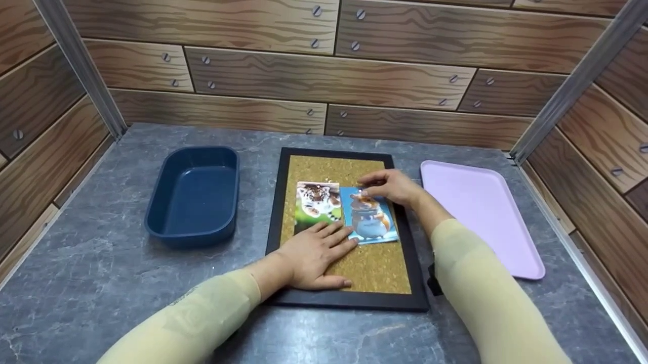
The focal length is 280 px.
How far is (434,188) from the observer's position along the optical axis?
2.288ft

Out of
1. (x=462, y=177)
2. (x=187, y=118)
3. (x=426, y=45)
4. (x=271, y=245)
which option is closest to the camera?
(x=271, y=245)

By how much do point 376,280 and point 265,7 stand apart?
1.973 feet

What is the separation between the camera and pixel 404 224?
0.604m

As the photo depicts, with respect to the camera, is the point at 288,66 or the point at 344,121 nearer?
the point at 288,66

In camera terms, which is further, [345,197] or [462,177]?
[462,177]

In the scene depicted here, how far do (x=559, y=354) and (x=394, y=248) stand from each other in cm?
28.1

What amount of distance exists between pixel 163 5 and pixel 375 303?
736 millimetres

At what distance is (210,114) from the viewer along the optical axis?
0.779m

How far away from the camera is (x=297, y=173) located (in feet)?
2.257

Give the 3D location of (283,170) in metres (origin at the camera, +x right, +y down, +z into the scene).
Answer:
(-0.076, -0.015, 0.686)

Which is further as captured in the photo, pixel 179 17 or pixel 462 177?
pixel 462 177

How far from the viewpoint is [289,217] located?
0.597 meters

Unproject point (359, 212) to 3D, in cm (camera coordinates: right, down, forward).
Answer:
(10.4, 8.3, 62.2)

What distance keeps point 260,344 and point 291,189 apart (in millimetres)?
316

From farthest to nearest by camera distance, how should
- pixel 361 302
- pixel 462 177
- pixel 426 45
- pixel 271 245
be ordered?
pixel 462 177 → pixel 426 45 → pixel 271 245 → pixel 361 302

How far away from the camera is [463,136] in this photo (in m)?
0.832

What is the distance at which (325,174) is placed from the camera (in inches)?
27.25

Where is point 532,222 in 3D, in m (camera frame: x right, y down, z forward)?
(0.520, 0.110, 0.654)

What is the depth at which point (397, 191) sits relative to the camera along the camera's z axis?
22.68 inches

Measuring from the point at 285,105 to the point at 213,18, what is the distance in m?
0.258

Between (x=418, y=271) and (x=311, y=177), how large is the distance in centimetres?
31.5

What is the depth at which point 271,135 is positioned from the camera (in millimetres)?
803
